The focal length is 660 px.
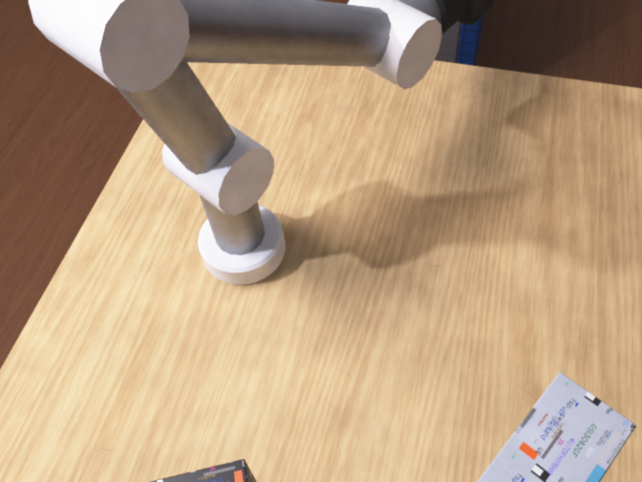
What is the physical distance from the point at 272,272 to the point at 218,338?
0.332ft

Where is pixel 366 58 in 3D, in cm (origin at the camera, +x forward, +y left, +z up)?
(65.3, -4.5, 18.0)

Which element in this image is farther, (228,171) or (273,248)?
(273,248)

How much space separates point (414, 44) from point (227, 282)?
1.127 feet

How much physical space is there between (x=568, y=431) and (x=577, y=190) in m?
0.52

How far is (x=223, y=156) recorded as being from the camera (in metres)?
0.63

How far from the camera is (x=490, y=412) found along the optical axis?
0.68m

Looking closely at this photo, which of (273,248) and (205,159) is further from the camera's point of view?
(273,248)

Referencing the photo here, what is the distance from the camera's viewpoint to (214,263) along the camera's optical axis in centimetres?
76.7

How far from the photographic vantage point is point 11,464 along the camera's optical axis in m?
0.69

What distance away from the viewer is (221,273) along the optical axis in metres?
0.77

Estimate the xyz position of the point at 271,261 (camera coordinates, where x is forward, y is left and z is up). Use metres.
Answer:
(0.774, 0.058, -0.024)

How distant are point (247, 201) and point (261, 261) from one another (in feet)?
0.34

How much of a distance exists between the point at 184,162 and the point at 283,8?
169 millimetres

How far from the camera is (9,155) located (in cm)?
194.4

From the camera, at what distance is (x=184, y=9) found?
0.50m

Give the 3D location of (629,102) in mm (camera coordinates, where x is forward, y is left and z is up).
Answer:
(915, -435, 195)

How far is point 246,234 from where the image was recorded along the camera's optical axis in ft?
2.44

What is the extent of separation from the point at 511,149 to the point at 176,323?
490 mm

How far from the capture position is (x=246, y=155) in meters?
0.64
